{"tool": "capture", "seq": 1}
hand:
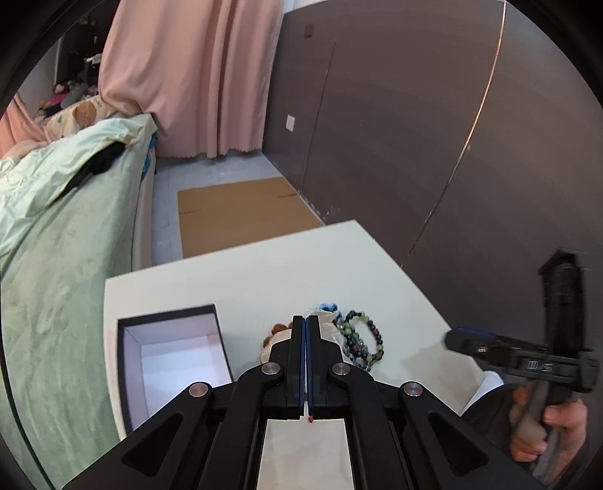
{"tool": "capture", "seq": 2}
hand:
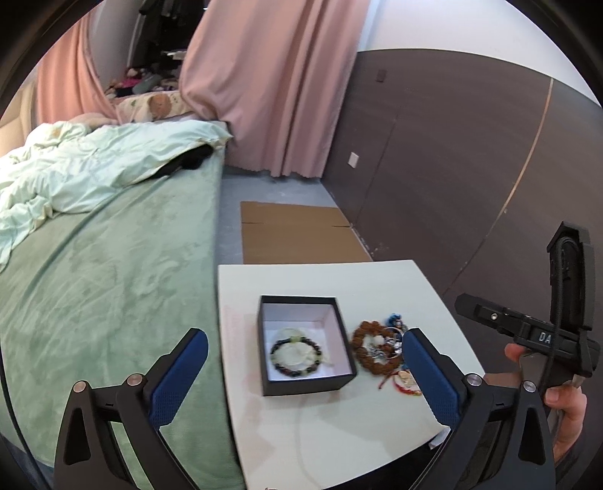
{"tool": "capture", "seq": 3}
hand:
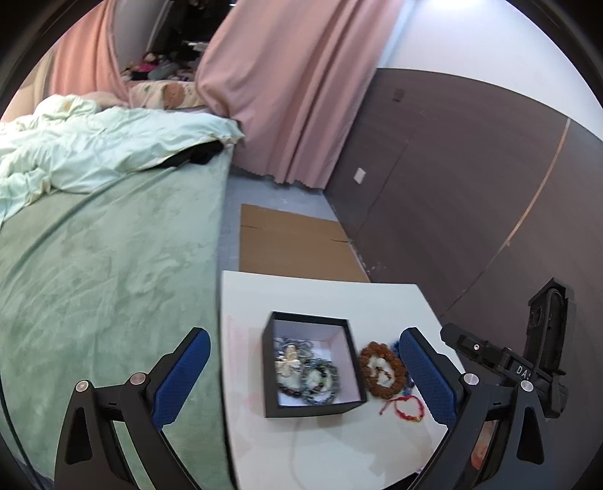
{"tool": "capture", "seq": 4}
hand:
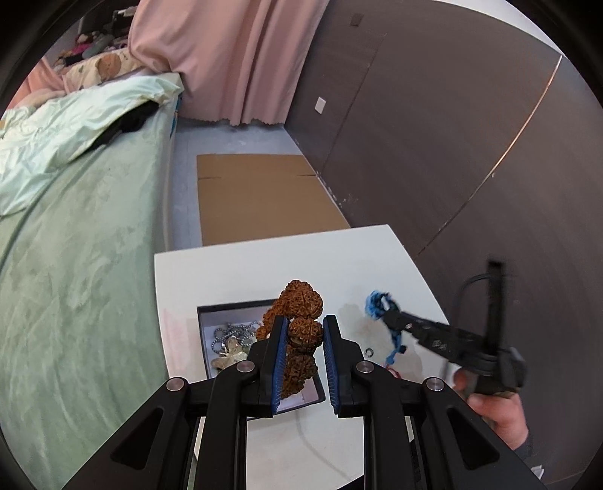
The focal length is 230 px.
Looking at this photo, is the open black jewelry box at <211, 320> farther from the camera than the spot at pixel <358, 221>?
No
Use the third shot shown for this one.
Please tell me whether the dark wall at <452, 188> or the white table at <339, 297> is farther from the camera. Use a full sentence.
Of the dark wall at <452, 188> and the white table at <339, 297>, the one sitting further away is the dark wall.
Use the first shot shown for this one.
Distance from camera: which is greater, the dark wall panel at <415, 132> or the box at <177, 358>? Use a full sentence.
For the dark wall panel at <415, 132> versus the box at <177, 358>, the deeper object is the dark wall panel.
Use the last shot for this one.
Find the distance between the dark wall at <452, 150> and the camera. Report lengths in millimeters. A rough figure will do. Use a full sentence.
The camera sees the dark wall at <452, 150> at a depth of 589 mm.
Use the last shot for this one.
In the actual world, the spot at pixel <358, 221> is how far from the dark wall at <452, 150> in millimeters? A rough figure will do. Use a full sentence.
The Euclidean distance from the spot at pixel <358, 221> to the dark wall at <452, 150> measures 579 mm.
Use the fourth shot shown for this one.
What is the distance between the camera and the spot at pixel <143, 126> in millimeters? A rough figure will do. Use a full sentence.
The spot at pixel <143, 126> appears at a camera distance of 471 mm.
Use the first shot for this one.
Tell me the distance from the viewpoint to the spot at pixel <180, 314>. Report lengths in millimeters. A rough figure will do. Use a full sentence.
The spot at pixel <180, 314> appears at a camera distance of 197 mm.
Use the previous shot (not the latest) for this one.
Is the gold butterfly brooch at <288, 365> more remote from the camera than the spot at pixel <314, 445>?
Yes
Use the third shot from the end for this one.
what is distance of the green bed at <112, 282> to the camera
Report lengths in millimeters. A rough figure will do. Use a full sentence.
The green bed at <112, 282> sits 297 mm from the camera.
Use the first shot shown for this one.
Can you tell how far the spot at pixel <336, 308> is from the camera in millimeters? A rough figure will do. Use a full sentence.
The camera sees the spot at pixel <336, 308> at a depth of 280 mm.
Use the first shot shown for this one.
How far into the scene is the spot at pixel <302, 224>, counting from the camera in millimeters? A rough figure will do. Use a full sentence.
Seen from the camera, the spot at pixel <302, 224> lies at a depth of 1153 mm.
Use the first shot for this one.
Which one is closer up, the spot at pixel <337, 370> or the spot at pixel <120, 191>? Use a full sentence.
Of the spot at pixel <337, 370> and the spot at pixel <120, 191>, the shallower in depth is the spot at pixel <337, 370>.
